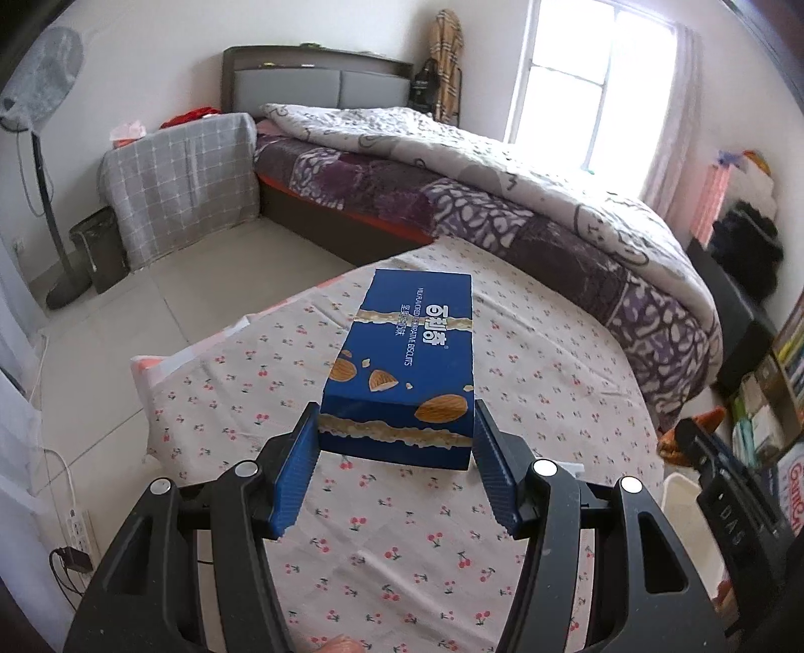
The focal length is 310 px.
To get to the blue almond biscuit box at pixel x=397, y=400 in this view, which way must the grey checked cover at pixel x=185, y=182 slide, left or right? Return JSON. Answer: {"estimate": "right"}
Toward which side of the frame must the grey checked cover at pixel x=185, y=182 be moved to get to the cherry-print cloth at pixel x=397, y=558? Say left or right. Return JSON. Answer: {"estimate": "right"}
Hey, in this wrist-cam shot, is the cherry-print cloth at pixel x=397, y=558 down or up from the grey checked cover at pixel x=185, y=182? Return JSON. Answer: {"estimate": "down"}
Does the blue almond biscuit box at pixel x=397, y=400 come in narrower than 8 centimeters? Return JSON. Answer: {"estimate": true}
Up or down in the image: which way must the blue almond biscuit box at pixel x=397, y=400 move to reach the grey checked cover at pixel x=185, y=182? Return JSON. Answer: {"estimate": "up"}
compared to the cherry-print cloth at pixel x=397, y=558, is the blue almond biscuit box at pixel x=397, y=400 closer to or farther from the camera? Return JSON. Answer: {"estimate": "closer"}
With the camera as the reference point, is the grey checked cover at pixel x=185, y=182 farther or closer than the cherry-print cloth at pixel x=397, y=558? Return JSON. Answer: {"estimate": "farther"}
